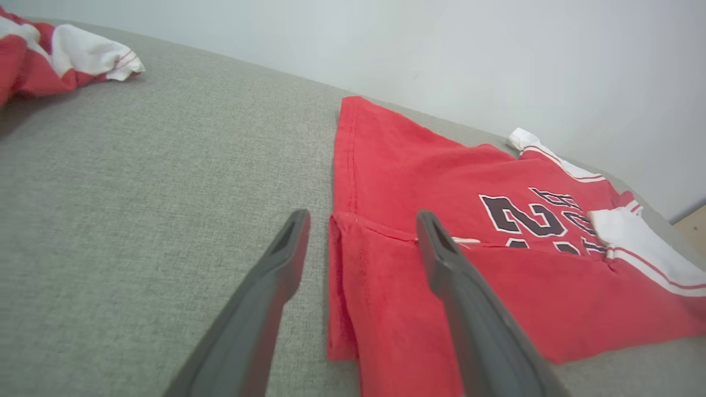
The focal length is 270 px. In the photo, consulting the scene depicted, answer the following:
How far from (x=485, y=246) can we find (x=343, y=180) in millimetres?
123

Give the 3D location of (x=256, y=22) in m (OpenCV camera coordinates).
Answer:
(-0.164, -0.315, 0.435)

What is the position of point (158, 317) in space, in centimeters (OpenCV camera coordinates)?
(-8.7, 4.8, 11.5)

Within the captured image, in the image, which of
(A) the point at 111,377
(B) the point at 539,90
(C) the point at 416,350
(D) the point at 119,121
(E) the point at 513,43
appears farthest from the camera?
(B) the point at 539,90

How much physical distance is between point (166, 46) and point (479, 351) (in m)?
0.39

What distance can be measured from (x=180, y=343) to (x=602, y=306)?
0.949 ft

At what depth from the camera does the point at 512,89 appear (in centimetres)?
55.8

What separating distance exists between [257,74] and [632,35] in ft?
2.37

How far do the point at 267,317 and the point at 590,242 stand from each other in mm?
316

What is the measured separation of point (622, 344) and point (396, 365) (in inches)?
7.81

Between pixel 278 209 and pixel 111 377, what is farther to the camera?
pixel 278 209

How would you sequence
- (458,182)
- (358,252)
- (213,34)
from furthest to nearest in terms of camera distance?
(213,34), (458,182), (358,252)

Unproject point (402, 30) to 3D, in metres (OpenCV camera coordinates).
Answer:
(0.086, -0.319, 0.465)

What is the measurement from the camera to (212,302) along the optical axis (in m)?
0.12

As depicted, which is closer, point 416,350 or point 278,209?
point 416,350

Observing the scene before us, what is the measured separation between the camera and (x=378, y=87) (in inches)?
21.02

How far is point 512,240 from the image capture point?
218 millimetres

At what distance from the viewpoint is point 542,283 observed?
198 mm

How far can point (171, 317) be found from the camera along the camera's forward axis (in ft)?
0.38

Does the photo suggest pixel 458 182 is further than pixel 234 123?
Yes

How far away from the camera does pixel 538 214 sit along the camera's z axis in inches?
10.30

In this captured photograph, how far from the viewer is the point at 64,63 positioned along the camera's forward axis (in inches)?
6.87

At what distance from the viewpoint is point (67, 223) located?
126 mm
